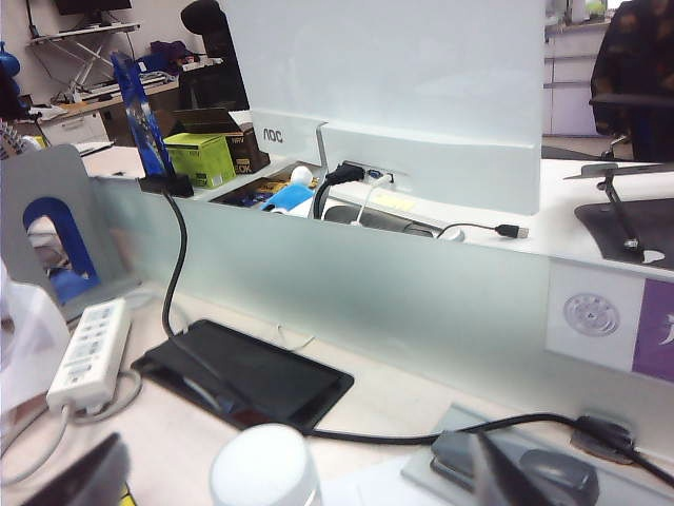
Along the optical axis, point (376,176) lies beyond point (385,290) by 134 mm.
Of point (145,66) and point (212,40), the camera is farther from point (145,66).
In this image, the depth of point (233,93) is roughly 2228 mm.
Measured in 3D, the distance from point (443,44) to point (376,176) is 184 mm.
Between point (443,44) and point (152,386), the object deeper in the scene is point (152,386).
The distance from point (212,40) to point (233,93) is 273 mm.
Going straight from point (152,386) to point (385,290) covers 295 mm.
